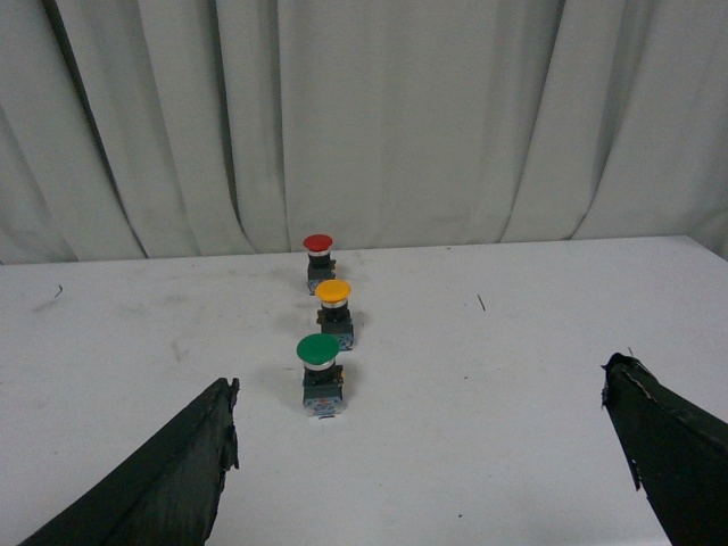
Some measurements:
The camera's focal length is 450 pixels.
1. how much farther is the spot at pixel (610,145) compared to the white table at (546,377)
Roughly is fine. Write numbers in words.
Fifteen centimetres.
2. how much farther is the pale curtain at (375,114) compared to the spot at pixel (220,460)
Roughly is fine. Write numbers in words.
Fifty centimetres.
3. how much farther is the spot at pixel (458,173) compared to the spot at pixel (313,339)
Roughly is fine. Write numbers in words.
Twenty-four centimetres.
